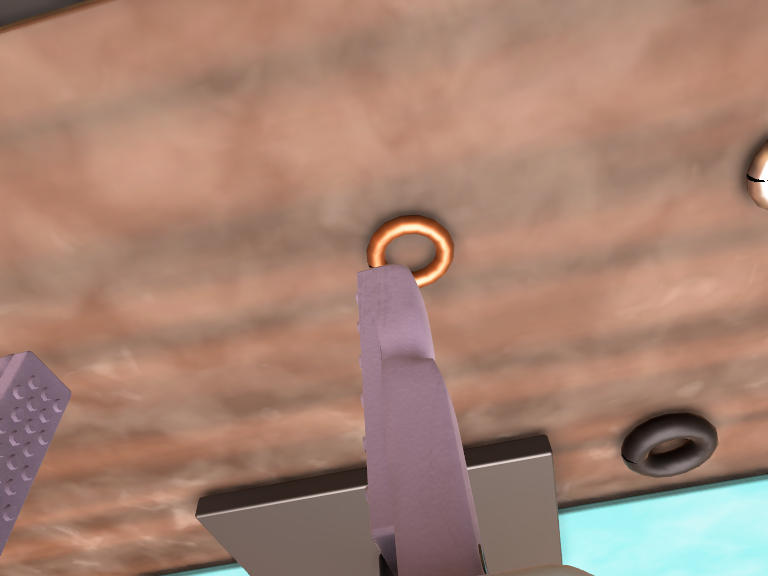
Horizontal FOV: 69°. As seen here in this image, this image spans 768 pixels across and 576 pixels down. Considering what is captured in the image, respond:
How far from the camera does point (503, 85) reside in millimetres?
199

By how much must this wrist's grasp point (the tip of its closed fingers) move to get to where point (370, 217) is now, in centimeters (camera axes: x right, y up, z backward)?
(-0.1, 3.2, -11.3)

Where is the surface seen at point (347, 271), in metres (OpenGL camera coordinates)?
(-0.016, 0.007, -0.249)

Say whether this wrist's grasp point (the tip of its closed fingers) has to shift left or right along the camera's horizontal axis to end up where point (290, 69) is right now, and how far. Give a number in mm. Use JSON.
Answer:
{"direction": "left", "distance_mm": 28}

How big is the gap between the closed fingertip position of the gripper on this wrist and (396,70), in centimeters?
10.8

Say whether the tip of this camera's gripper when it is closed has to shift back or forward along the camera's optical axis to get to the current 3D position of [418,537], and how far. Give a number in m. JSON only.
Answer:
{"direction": "back", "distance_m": 0.049}

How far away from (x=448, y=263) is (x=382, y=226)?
0.033 metres

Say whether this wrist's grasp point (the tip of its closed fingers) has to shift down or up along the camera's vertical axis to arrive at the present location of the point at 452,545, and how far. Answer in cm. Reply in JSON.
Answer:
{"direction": "down", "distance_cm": 2.9}

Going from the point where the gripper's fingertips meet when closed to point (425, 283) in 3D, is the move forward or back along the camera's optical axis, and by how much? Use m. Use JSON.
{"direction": "forward", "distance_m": 0.127}

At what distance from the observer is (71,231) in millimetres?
229

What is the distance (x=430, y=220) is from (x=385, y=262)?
0.027 m

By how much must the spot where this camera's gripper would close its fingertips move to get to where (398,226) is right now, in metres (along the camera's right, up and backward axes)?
(0.010, 0.027, -0.108)

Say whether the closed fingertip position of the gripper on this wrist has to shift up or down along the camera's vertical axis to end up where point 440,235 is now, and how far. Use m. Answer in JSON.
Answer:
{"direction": "up", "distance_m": 0.024}

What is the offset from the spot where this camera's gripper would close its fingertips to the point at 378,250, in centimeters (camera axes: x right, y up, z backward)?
(0.2, 1.8, -11.4)

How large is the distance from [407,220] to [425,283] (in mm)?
33

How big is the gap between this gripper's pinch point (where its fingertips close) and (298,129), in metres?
0.109

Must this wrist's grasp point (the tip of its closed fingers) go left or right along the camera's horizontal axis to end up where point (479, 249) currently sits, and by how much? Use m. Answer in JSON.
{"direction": "right", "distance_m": 0.046}

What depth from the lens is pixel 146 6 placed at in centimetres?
17.7

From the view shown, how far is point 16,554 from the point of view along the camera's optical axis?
397 millimetres

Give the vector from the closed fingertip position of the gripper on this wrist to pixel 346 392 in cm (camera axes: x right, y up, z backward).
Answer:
(-1.6, -5.4, -18.3)
